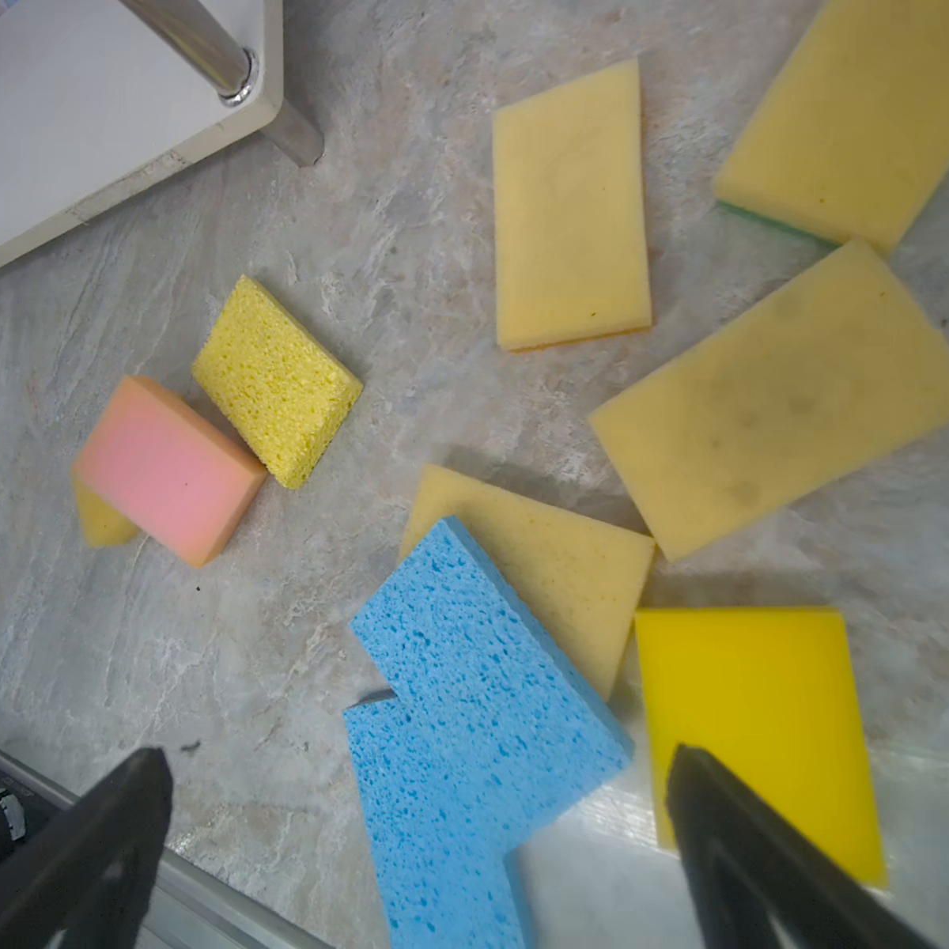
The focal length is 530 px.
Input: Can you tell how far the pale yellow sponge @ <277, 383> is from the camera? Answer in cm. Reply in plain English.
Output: Looks like 33.6cm.
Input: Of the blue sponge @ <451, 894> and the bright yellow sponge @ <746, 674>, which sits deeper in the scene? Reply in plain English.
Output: The blue sponge lies farther out.
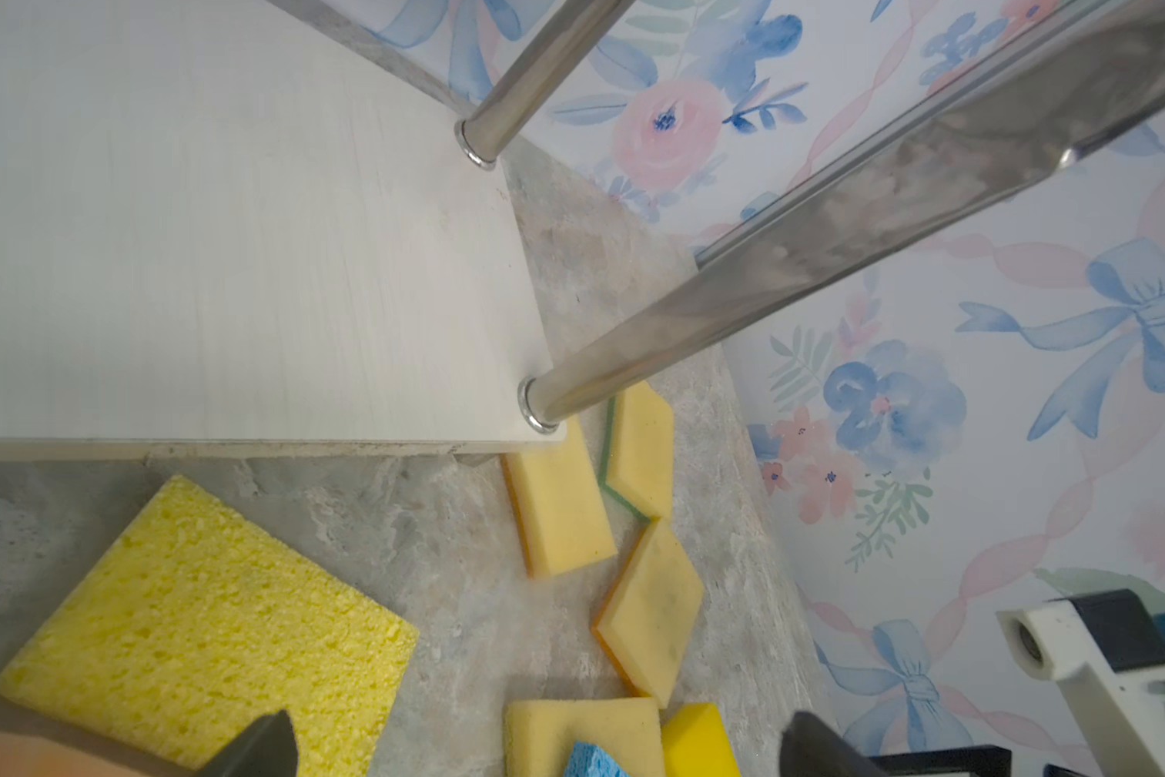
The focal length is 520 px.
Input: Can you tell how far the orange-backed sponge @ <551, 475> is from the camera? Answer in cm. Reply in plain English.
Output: Looks like 33.7cm.
